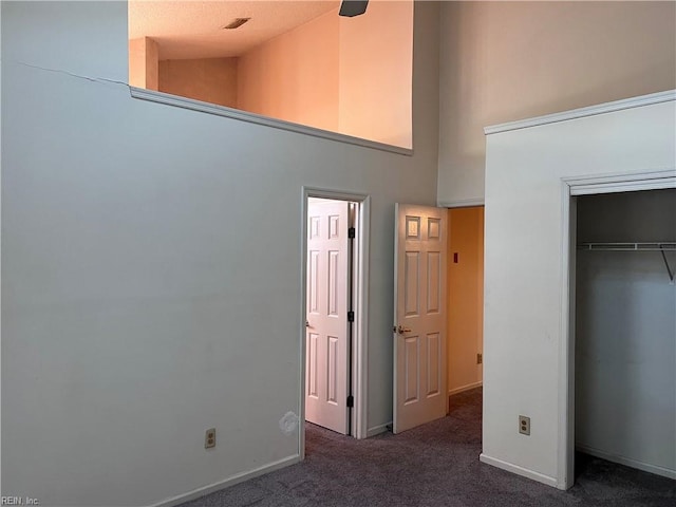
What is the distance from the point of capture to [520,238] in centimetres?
343

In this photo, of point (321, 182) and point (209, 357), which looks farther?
point (321, 182)

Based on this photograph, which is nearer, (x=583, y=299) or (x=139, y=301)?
(x=139, y=301)

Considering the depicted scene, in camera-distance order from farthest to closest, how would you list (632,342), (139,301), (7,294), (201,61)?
(201,61) → (632,342) → (139,301) → (7,294)

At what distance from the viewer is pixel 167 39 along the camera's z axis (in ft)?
16.4

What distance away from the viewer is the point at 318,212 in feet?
14.3

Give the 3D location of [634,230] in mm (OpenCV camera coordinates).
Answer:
(2140, -164, 3570)

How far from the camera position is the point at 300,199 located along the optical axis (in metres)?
3.55

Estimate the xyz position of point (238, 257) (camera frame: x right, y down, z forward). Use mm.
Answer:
(-649, 24, 3217)

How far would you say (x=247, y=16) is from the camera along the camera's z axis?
479 cm

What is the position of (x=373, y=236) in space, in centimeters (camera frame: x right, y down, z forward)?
(29, -15, 412)

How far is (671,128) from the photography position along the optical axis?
110 inches

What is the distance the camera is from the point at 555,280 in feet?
10.6

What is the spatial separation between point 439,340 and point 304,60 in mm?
3367

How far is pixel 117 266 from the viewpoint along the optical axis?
2719mm

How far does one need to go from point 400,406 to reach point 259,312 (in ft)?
5.41

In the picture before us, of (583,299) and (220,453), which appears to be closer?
(220,453)

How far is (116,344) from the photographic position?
107 inches

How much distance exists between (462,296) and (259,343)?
2.91 meters

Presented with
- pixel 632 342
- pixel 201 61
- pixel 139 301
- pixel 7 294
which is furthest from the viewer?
pixel 201 61

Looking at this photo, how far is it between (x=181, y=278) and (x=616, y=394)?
10.5 ft

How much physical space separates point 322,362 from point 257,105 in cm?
344

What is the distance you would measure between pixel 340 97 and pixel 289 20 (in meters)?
1.13
